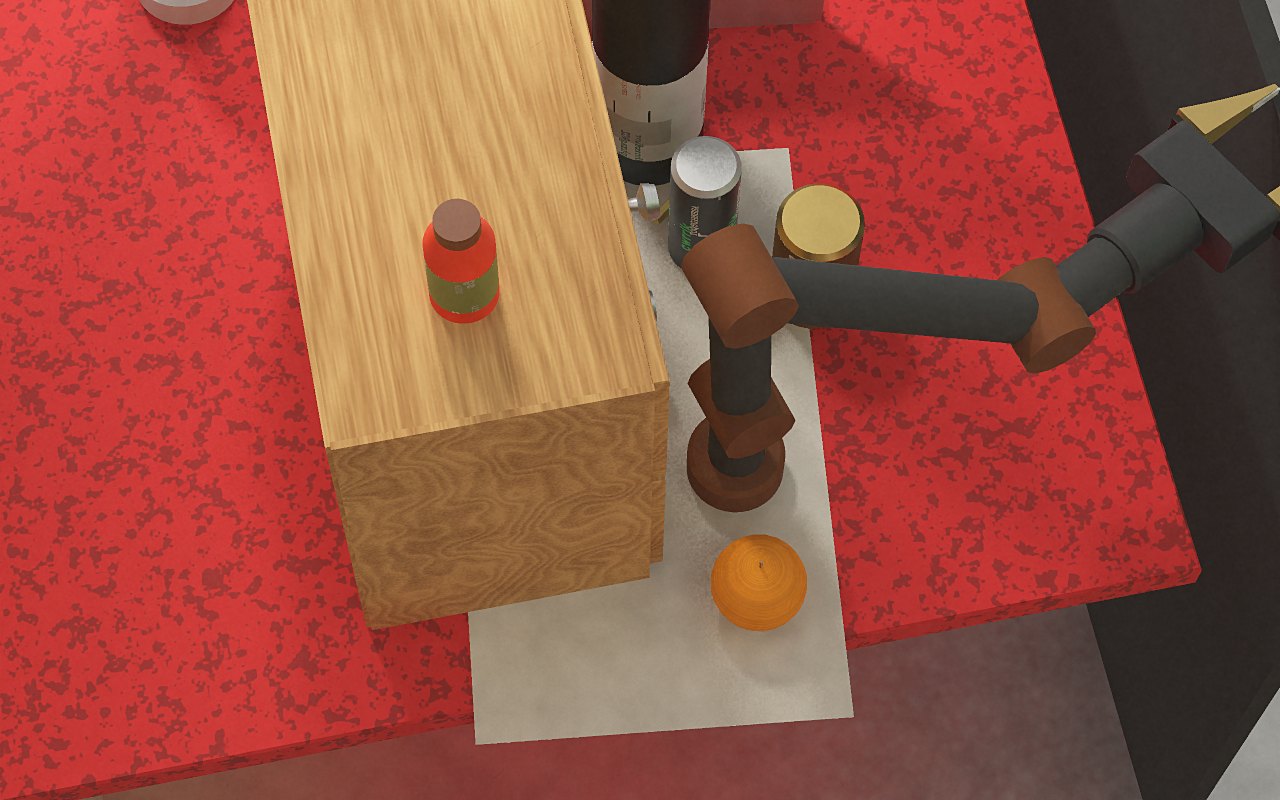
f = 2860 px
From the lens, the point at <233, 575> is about 2.13 metres away.
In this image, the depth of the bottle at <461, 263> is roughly 1.78 metres.
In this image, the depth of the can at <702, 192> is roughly 2.12 metres.
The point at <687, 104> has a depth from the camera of 2.18 metres.
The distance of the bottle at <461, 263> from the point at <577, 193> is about 0.14 metres.
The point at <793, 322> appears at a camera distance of 1.90 metres.
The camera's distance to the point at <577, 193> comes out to 1.89 metres.
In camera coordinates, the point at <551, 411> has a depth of 1.83 metres.
